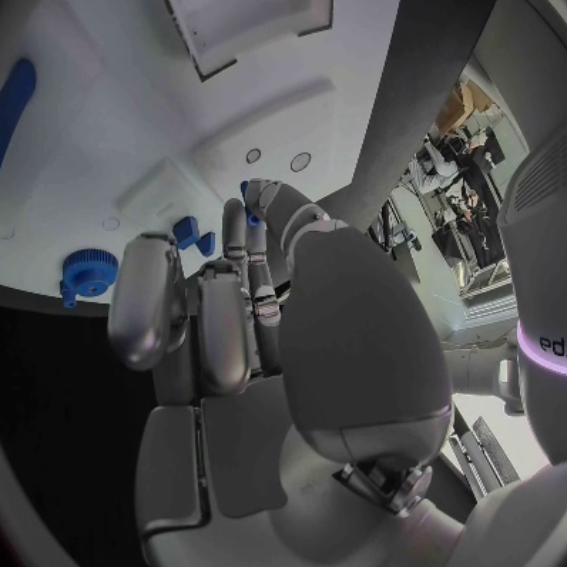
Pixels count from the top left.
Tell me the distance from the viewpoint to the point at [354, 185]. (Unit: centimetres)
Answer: 28.4 cm
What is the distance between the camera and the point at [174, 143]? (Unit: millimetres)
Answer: 98 mm
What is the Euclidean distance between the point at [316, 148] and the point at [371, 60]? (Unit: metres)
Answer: 0.080 m
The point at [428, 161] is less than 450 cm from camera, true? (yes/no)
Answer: yes
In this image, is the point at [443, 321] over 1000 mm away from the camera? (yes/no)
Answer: yes
